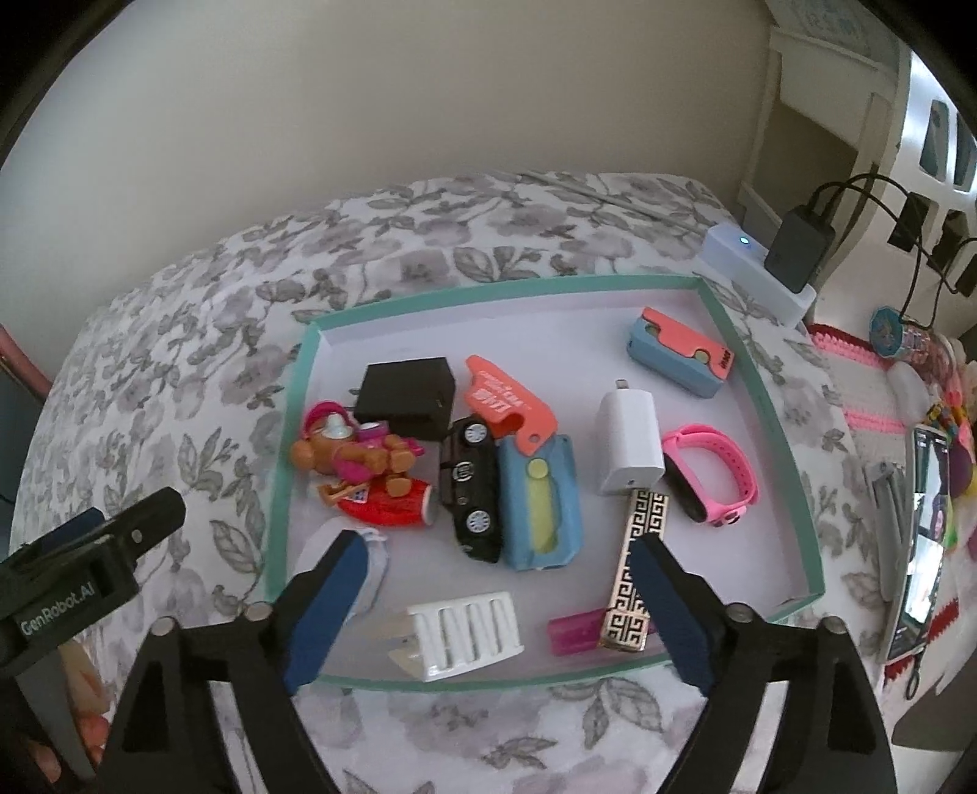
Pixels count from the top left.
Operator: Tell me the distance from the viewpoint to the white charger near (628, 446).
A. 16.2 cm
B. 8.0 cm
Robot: A. 16.2 cm
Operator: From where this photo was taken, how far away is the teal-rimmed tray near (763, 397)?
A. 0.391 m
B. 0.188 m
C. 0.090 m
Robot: B. 0.188 m
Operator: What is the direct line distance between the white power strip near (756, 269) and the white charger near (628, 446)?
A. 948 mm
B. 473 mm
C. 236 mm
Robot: C. 236 mm
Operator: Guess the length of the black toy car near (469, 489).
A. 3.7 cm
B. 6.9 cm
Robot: B. 6.9 cm
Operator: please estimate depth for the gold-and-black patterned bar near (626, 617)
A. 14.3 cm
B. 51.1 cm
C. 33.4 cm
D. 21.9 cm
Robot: A. 14.3 cm
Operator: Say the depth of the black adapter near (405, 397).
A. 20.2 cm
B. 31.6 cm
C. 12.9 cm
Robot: A. 20.2 cm
